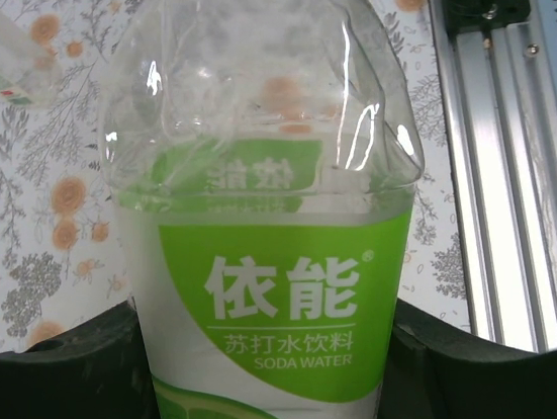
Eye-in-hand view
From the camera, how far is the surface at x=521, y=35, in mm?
367 mm
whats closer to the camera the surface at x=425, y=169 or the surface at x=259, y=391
the surface at x=259, y=391
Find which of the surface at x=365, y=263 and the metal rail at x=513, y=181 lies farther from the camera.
the metal rail at x=513, y=181
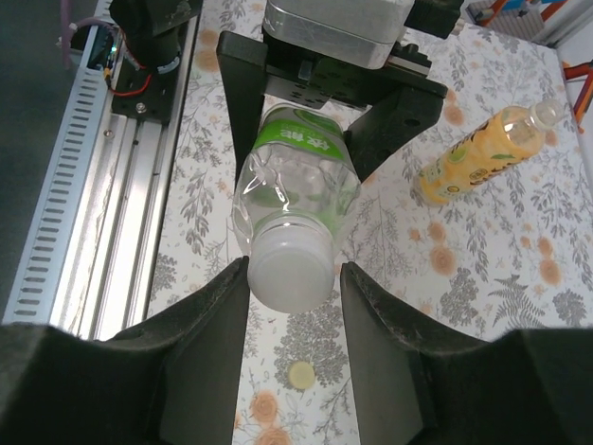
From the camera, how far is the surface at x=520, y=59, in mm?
725 mm
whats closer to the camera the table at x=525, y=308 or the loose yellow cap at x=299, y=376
the loose yellow cap
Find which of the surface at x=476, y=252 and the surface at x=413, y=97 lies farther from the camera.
the surface at x=476, y=252
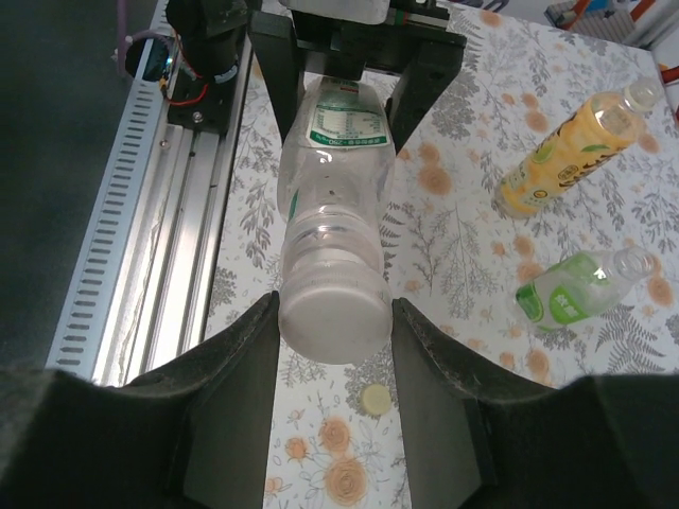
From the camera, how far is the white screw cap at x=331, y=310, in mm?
134 mm
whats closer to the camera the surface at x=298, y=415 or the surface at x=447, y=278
the surface at x=298, y=415
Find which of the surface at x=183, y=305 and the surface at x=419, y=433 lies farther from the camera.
the surface at x=183, y=305
